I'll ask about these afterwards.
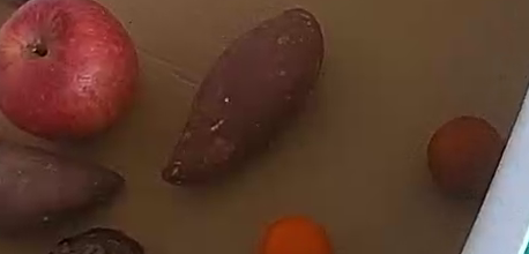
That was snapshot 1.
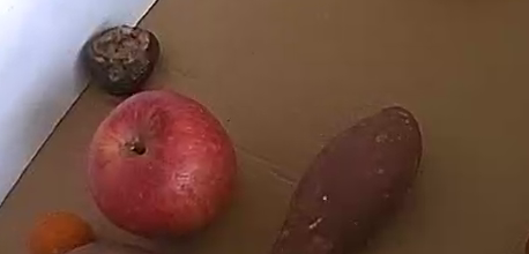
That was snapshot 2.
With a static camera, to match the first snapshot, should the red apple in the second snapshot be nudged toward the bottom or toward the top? Toward the top
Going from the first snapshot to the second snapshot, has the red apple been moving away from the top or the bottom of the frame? The top
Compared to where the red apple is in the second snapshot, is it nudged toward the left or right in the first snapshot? Left
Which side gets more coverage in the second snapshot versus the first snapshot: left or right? Left
